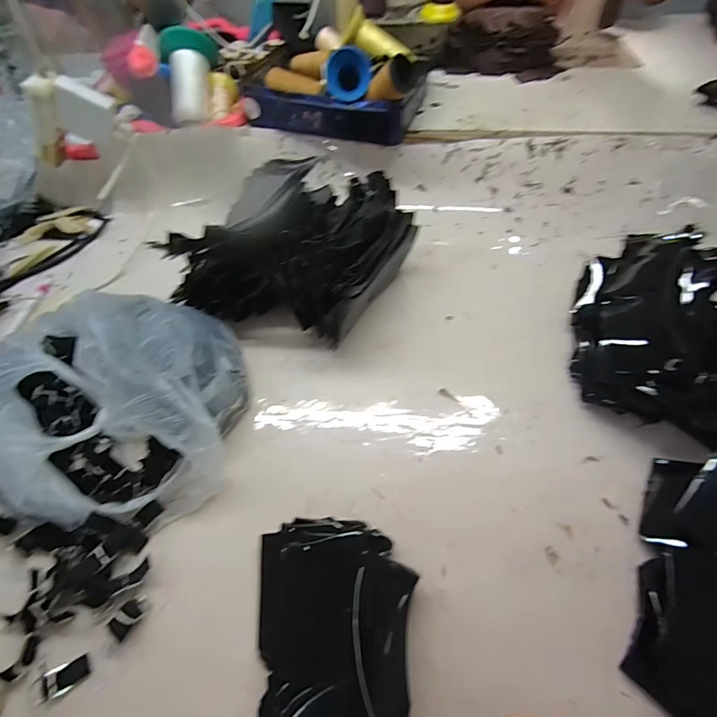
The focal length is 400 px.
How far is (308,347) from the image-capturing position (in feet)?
1.639

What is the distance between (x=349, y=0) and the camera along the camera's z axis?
67.5cm

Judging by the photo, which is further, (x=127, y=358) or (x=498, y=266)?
(x=498, y=266)

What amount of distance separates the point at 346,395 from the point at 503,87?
2.015 feet

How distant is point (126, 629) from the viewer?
0.322m

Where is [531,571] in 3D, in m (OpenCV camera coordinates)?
(0.150, 0.184, 0.350)

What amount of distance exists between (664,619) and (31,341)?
62.2 centimetres

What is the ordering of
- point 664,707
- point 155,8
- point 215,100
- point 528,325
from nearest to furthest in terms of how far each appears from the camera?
point 664,707 → point 528,325 → point 215,100 → point 155,8

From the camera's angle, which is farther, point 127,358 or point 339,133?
point 339,133

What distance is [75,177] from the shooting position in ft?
2.150

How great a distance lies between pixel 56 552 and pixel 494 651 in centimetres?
38.0

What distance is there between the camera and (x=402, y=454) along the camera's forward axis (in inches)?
16.22

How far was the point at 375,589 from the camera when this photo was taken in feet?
1.017

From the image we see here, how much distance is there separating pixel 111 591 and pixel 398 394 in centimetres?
31.6

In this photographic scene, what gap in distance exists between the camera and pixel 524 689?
30.5 centimetres

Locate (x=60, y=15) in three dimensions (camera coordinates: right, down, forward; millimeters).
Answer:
(-954, -1097, 1291)

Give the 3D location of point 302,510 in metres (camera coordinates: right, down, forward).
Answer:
(-0.053, 0.144, 0.383)

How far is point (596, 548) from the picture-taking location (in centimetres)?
35.6

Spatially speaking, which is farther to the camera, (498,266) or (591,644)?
(498,266)

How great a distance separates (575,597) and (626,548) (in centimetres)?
6.4

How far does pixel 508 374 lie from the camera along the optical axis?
471 mm

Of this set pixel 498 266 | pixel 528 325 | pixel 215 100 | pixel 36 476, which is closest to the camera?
pixel 36 476

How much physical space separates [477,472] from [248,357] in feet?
0.949
